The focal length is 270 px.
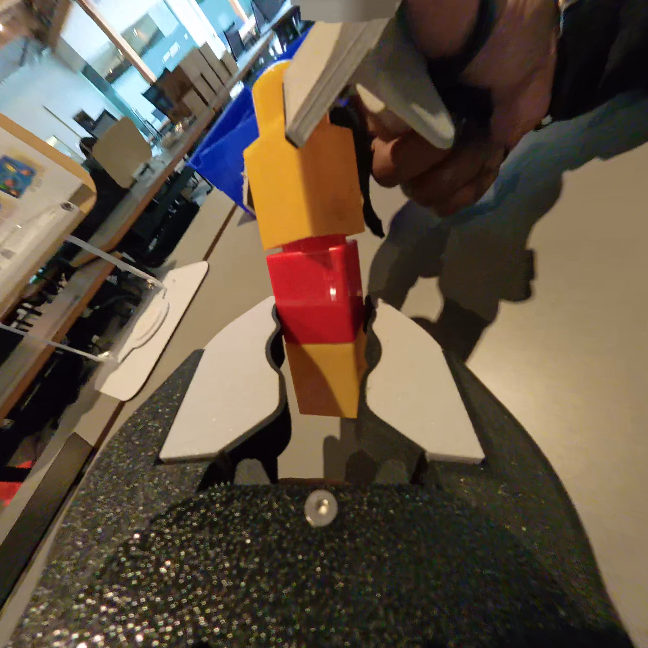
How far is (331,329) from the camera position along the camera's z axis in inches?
4.35

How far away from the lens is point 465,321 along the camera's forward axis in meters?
0.166

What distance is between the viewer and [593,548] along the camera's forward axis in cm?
9.9

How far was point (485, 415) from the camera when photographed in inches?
2.85

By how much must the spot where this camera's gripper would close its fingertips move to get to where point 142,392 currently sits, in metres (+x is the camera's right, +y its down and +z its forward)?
(-0.228, 0.095, 0.197)

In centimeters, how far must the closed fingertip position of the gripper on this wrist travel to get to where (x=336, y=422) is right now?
8.3

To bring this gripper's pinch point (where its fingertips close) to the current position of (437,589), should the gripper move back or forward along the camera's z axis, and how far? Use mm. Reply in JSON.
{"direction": "back", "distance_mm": 103}

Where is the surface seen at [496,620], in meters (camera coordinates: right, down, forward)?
(0.024, 0.042, 0.038)

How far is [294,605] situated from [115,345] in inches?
21.76

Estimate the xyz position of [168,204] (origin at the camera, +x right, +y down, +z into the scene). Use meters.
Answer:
(-0.956, -0.735, 1.675)

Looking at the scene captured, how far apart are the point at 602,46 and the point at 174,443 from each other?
0.865 feet

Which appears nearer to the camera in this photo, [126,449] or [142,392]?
[126,449]

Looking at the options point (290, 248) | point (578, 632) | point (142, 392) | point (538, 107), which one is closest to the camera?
point (578, 632)

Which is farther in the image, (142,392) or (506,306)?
(142,392)

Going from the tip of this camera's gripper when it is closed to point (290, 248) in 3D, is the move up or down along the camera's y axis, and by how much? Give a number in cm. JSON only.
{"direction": "up", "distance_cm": 2.0}

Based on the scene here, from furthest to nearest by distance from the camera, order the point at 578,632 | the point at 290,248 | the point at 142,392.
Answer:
the point at 142,392 > the point at 290,248 > the point at 578,632

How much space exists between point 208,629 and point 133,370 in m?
0.419

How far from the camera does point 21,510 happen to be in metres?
0.357

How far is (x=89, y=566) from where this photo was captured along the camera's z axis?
45 millimetres

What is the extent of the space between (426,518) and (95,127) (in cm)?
292.1

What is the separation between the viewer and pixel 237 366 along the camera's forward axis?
0.087 metres

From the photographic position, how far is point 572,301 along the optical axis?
0.463 feet

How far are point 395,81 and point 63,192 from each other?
0.499m

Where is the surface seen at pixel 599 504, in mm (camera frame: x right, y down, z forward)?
(105, 69, 104)

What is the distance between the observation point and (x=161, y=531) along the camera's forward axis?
4.7 cm

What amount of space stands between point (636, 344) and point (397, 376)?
121mm
